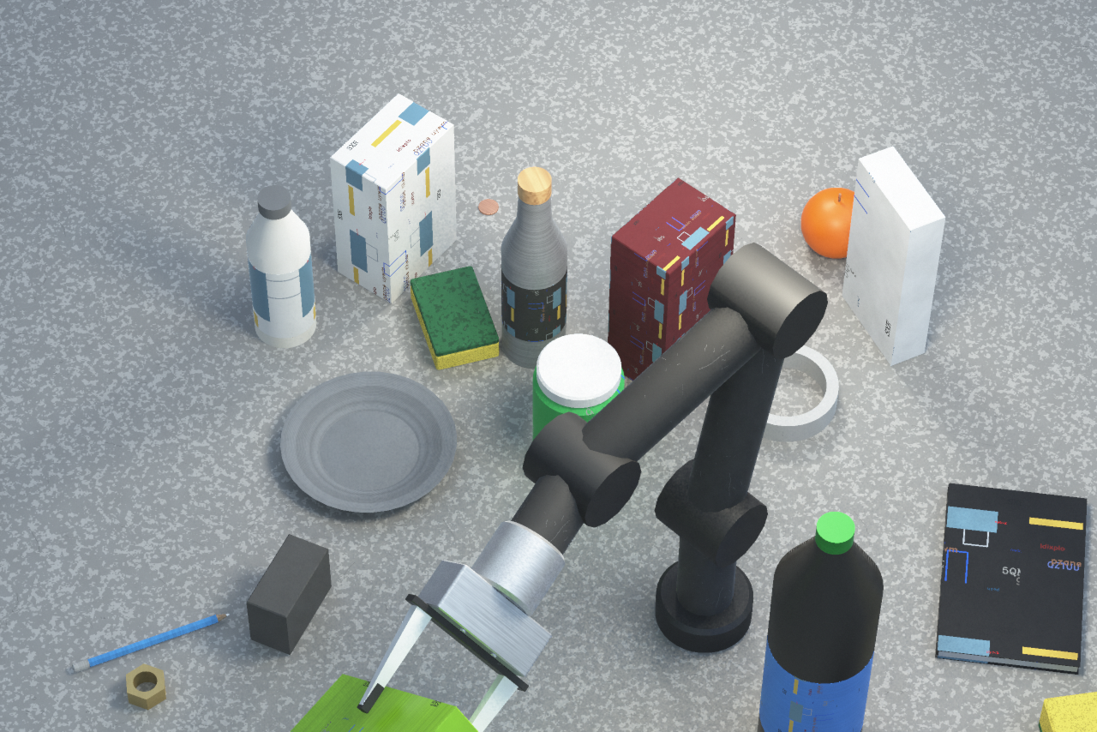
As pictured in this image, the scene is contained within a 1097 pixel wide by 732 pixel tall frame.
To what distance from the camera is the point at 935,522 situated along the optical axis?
114.33 inches

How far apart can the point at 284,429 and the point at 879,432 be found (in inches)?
21.41

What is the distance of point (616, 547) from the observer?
9.465 ft

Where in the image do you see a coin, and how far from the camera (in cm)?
(488, 207), 313.1 cm

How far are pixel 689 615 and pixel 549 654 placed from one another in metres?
0.127

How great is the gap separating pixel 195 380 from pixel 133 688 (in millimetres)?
350

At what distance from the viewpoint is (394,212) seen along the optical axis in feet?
9.732

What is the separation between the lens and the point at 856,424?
2972 mm

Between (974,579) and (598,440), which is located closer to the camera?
(598,440)

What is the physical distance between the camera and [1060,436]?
296.4 cm

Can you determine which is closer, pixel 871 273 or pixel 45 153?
pixel 871 273

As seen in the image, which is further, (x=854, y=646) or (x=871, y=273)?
(x=871, y=273)

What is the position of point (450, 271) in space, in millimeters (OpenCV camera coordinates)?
(-92, -89, 3048)

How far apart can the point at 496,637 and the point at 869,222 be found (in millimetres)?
625

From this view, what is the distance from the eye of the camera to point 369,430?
2959 mm

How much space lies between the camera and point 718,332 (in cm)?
254.1

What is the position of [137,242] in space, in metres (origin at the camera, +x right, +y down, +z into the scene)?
(-0.394, -0.119, 3.103)

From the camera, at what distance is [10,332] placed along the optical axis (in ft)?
9.952

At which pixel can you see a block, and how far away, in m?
[289, 594], 2.780 m
